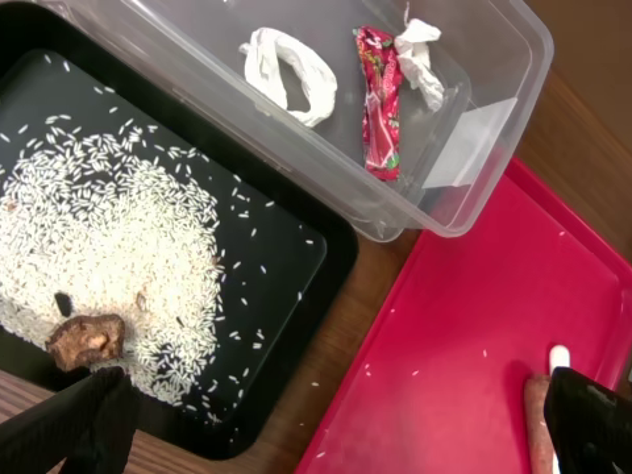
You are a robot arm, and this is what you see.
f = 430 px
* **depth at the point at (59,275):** 286 millimeters.
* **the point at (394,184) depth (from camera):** 364 millimeters.
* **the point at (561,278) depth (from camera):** 438 millimeters.
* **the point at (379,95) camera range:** 350 millimeters.
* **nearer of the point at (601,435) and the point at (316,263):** The point at (601,435).
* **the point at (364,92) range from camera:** 362 millimeters.
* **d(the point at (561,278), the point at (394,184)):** 226 millimeters.
